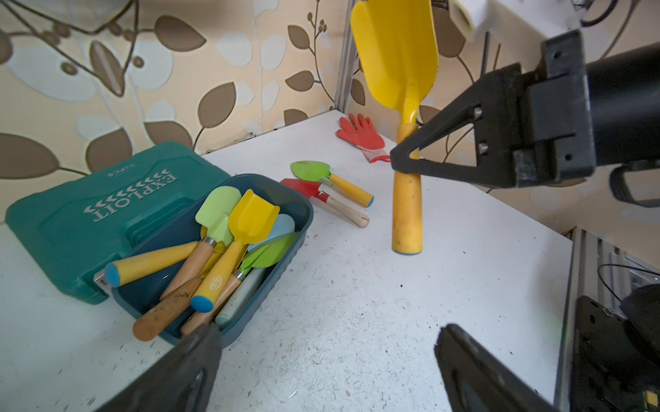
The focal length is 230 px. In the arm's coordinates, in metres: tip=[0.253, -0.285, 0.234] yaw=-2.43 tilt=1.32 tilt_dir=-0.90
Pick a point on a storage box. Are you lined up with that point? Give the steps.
Storage box: at (306, 218)
Where the gripper would land if lowered vertically: below the picture
Gap right in the picture ≈ -0.014 m
Gap up in the picture ≈ 0.234 m
Picture right, in the arm's axes = (cos(yaw), sin(yaw)) = (cos(-2.43), sin(-2.43)) = (-0.757, -0.653)
Picture up, in the arm's axes = (-sin(yaw), cos(yaw)) = (0.653, -0.757)
Move = gap right × picture right + gap up × picture up = -0.014 × (-0.757, -0.653) + 0.234 × (0.653, -0.757) = (0.163, -0.168) m
Target = tip + move = (0.253, -0.285) + (0.163, -0.168) = (0.416, -0.453) m
Distance to move = √(0.163² + (-0.168)²) = 0.234 m
Lined up (within 0.02 m)? 0.234 ≥ 0.02, so no
